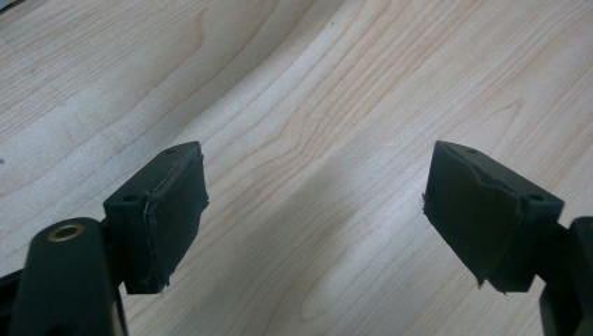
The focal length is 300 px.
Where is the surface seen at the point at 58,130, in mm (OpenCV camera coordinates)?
(-95, -15, 119)

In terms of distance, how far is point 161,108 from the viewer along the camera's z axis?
0.127 metres

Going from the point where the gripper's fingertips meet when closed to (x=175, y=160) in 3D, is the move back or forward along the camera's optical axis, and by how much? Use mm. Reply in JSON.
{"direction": "back", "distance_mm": 28}

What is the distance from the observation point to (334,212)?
0.132m

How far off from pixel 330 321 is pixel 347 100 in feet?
0.317

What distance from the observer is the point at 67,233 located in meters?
0.062

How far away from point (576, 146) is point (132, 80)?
0.220 meters

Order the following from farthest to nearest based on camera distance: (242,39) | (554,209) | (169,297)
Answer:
(242,39)
(169,297)
(554,209)

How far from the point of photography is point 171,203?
7.0 cm

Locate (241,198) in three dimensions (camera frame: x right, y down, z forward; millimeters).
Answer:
(-23, 12, 127)

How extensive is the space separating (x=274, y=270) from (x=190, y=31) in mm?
110

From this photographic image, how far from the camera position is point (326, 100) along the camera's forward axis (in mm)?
140

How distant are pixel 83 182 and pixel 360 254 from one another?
0.380 feet

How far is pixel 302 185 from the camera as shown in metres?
0.132

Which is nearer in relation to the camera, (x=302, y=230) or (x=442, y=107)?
(x=302, y=230)

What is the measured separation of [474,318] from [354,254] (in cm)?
6.3

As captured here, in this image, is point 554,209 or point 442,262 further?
point 442,262

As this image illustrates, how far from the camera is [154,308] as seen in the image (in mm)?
115

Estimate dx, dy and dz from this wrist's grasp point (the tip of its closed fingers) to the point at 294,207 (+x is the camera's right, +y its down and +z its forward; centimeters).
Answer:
(-0.6, 2.1, 2.2)

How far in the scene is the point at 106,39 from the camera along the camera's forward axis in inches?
5.04

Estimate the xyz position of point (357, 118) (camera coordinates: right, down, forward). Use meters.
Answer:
(0.028, -0.023, 0.141)

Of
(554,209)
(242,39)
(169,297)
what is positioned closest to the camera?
(554,209)

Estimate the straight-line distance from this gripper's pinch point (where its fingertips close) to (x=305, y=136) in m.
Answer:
0.029

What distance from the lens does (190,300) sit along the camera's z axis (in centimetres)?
11.7

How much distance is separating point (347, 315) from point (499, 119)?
122 mm

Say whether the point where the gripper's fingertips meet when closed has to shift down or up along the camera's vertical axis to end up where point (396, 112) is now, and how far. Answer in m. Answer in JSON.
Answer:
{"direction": "up", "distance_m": 0.022}
